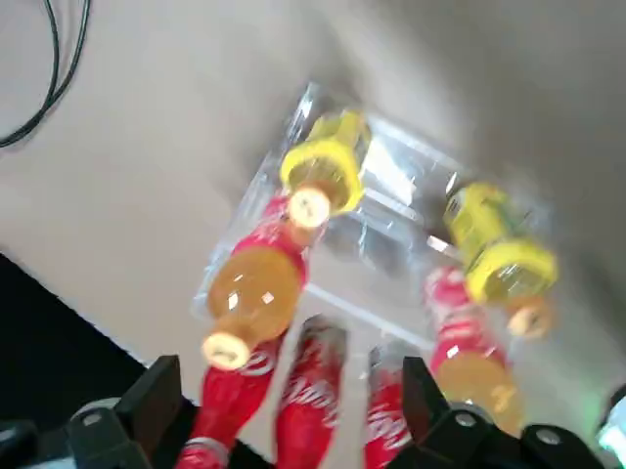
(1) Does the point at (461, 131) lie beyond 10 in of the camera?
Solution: Yes.
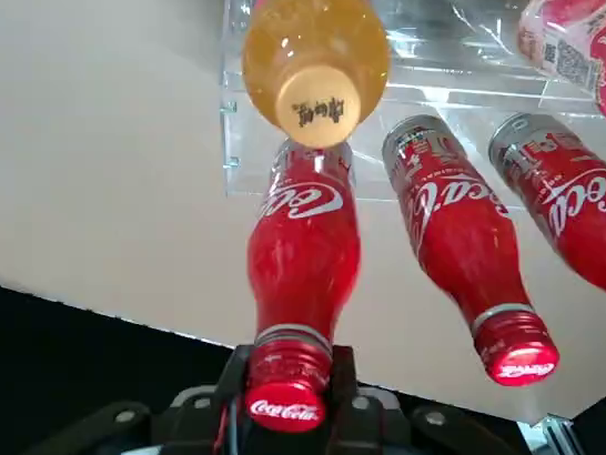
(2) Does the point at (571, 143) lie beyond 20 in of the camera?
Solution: No.
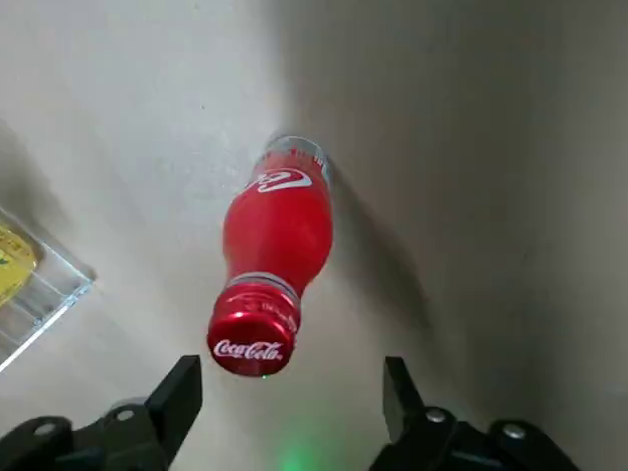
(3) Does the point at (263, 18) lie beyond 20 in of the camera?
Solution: No.
